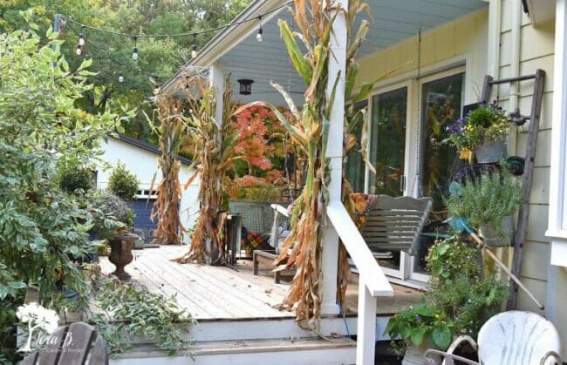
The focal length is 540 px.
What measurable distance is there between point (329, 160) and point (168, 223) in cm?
592

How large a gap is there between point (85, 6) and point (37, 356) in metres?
18.3

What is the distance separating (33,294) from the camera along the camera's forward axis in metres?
3.78

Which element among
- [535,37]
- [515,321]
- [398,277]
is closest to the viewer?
[515,321]

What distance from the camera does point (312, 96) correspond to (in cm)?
388

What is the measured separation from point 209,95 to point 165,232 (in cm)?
342

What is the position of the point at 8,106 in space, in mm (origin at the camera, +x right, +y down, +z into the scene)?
(-1810, -499, 3562)

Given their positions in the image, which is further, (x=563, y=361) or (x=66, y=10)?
(x=66, y=10)

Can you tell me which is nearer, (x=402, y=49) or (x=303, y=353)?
(x=303, y=353)

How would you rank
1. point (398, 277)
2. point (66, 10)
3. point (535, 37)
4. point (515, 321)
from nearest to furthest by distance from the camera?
point (515, 321), point (535, 37), point (398, 277), point (66, 10)

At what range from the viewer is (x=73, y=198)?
3973 mm

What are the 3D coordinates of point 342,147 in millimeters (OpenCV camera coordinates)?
(425, -252, 3910)

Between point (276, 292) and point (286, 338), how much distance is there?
1.05 meters

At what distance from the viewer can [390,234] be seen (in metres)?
4.45

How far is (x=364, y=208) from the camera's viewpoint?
14.4ft

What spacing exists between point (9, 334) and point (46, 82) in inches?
67.1

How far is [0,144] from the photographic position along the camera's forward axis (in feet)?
11.0

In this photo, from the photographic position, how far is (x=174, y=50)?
64.5 feet

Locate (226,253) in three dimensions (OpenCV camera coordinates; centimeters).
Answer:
(-70, 88, 667)

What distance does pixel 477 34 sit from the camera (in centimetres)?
493

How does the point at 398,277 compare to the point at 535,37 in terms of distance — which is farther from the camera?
the point at 398,277

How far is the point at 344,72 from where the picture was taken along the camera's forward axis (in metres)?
3.90

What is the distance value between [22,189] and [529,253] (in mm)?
3482
